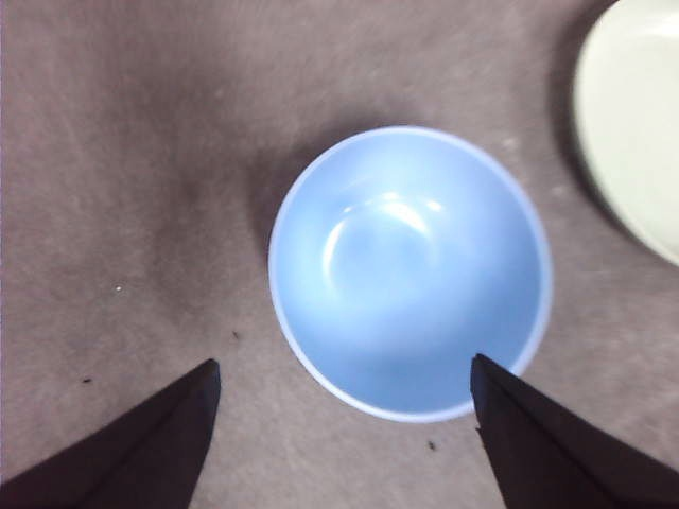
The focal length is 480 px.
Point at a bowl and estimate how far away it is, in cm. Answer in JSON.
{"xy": [411, 270], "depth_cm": 27.4}
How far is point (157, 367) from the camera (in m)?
0.25
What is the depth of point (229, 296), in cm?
25.9
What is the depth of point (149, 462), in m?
0.09
